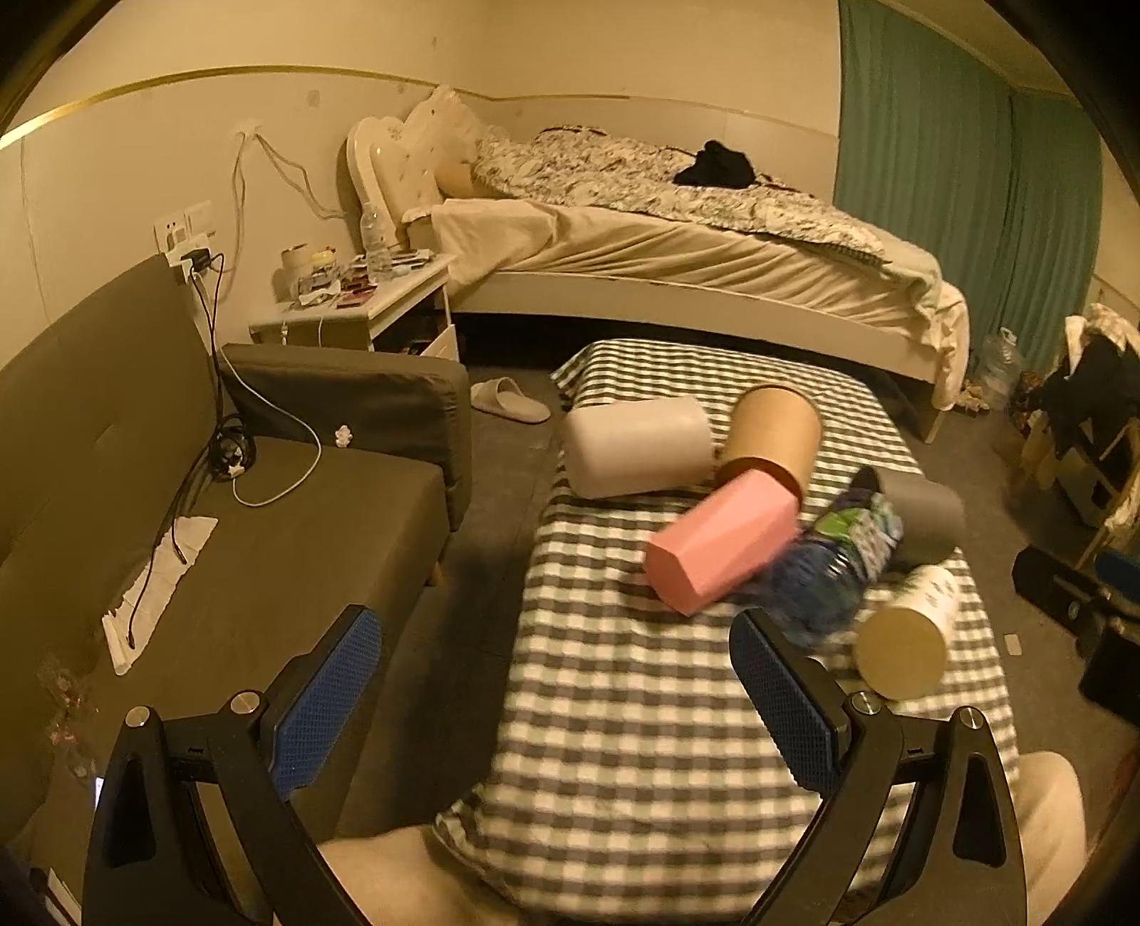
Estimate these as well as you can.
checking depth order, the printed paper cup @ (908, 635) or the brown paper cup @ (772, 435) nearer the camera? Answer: printed paper cup
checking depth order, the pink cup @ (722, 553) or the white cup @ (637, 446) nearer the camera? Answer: pink cup
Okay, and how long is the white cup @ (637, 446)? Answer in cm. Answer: 10.8
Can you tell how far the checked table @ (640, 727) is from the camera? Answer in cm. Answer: 21.2
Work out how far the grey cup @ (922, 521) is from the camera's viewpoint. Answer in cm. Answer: 24.1
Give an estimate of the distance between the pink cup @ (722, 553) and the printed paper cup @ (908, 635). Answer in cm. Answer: 13.3
